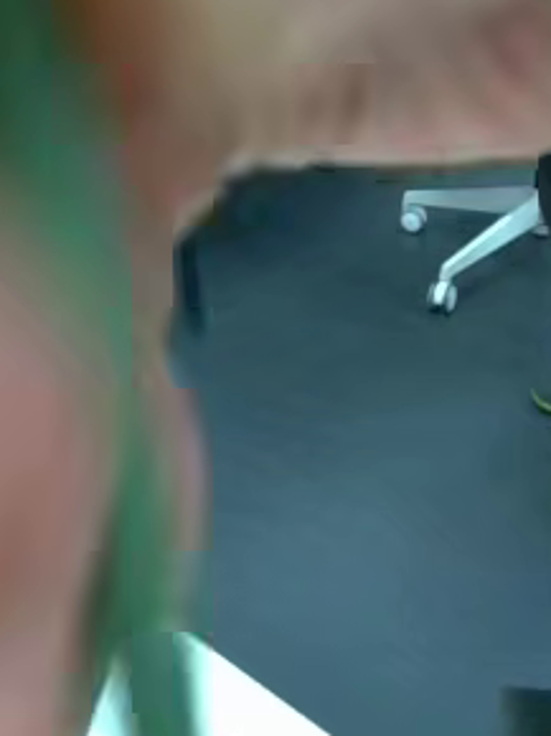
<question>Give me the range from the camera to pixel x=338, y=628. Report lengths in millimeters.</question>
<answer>Approximately 1494 millimeters.</answer>
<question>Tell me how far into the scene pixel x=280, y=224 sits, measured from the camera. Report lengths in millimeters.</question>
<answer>2580 millimeters, roughly.</answer>
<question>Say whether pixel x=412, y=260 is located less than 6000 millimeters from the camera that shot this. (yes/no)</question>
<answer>yes</answer>
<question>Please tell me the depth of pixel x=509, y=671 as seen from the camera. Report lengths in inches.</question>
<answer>56.4 inches.</answer>
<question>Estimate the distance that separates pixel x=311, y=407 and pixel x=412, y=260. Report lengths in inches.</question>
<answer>The distance is about 24.8 inches.</answer>
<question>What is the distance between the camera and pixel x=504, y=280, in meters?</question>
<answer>Its depth is about 2.293 meters.</answer>
